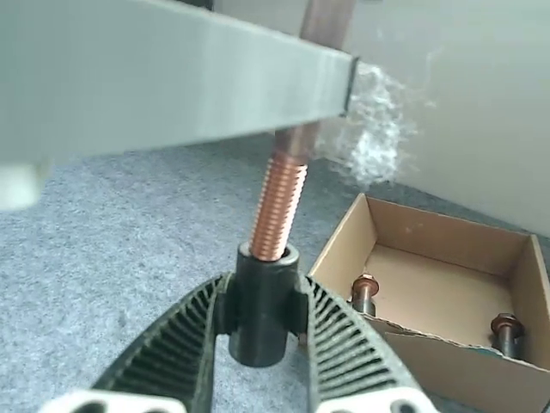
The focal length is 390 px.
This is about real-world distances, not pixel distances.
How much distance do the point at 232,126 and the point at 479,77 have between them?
441mm

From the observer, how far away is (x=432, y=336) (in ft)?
0.745

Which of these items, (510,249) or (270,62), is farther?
(510,249)

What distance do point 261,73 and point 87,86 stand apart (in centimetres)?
2.9

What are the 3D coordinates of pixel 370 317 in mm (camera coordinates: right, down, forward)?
(53, 69, 240)

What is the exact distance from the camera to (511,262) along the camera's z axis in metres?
0.344

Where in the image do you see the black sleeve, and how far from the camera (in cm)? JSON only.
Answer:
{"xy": [259, 340], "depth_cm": 11.4}

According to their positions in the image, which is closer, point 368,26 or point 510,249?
point 510,249

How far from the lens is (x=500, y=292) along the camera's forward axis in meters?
0.335

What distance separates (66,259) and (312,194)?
0.277m

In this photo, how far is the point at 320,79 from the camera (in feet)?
0.264

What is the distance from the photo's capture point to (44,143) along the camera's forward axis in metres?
0.043

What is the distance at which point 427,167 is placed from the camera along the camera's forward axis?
499mm

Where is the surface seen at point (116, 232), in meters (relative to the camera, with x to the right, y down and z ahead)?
(-0.172, 0.027, 0.396)

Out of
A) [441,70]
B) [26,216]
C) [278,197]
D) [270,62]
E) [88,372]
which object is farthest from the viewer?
[441,70]

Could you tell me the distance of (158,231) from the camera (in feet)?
1.316

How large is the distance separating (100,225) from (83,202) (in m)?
0.061

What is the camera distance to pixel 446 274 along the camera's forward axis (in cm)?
35.4
